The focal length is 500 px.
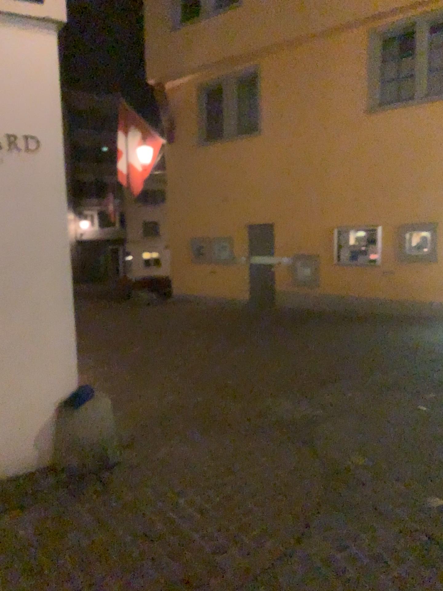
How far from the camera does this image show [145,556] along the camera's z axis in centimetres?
252

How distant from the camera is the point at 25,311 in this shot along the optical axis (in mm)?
3383

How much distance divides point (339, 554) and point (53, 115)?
3.16m

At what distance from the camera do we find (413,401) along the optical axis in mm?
4590

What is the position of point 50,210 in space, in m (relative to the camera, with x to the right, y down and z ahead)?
(-1.17, -0.54, 3.41)

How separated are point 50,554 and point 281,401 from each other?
2.60 meters

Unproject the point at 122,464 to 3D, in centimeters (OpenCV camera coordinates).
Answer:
(-69, 122, 346)

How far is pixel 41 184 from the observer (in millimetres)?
3359

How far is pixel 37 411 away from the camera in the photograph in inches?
137

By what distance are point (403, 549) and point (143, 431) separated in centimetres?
215

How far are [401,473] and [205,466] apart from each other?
1332 millimetres

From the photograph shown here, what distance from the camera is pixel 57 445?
3.53 meters

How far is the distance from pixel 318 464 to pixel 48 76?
3.24 m

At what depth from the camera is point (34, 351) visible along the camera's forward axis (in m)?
3.43

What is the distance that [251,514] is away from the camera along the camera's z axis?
9.50 feet

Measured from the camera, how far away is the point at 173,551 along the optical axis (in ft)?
8.38

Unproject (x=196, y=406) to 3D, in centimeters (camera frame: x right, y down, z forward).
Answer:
(-22, 108, 457)
